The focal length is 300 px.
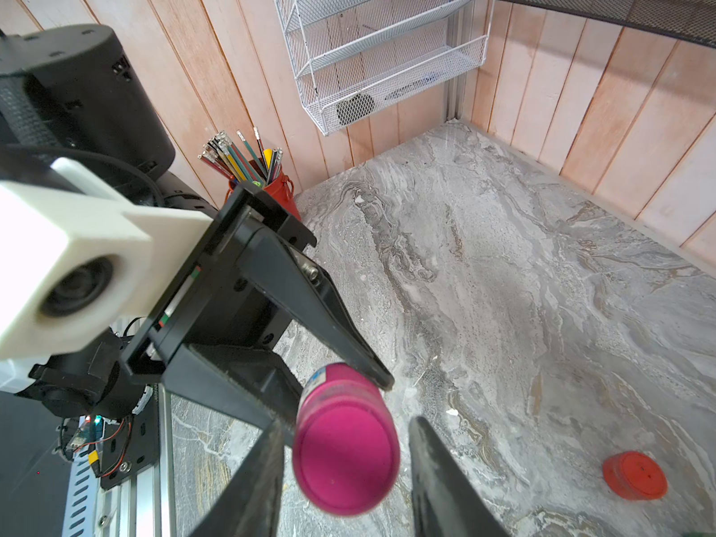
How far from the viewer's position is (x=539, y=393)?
35.0 cm

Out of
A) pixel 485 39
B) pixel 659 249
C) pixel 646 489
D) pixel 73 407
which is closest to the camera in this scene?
pixel 646 489

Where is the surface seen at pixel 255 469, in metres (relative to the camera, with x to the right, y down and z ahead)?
(-0.025, 0.045, 0.072)

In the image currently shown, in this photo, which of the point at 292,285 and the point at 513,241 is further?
the point at 513,241

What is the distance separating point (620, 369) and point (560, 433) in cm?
10.3

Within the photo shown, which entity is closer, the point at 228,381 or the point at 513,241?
the point at 228,381

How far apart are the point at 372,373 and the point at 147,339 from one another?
4.06 inches

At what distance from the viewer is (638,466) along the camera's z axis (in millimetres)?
273

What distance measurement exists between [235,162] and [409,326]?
14.08 inches

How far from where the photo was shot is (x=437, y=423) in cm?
34.9

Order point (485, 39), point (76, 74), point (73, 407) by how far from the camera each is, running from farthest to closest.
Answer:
point (485, 39), point (73, 407), point (76, 74)

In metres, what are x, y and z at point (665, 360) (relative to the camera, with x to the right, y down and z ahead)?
(0.344, 0.097, 0.347)

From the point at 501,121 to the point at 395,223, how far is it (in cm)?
32.7

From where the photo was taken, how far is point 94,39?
12.2cm

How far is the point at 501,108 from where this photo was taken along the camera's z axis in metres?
0.620

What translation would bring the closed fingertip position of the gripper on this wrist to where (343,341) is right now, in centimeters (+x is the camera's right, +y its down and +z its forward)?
(-0.4, -2.1, 3.2)

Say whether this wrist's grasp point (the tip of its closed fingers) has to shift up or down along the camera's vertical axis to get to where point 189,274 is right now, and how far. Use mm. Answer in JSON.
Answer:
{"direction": "up", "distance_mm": 47}

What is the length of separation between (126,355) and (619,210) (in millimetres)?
656

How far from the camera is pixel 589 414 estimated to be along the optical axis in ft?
1.084

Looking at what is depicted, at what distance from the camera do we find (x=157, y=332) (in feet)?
0.429

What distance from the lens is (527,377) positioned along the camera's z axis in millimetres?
361

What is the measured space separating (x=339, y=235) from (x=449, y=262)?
201 mm

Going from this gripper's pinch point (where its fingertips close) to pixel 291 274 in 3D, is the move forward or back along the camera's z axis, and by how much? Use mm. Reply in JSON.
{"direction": "forward", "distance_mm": 35}

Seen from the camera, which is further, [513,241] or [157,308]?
[513,241]

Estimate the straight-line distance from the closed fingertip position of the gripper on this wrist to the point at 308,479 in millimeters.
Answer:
17

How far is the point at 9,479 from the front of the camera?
39.3 centimetres

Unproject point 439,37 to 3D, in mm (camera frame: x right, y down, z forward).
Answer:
(164, -437, 609)
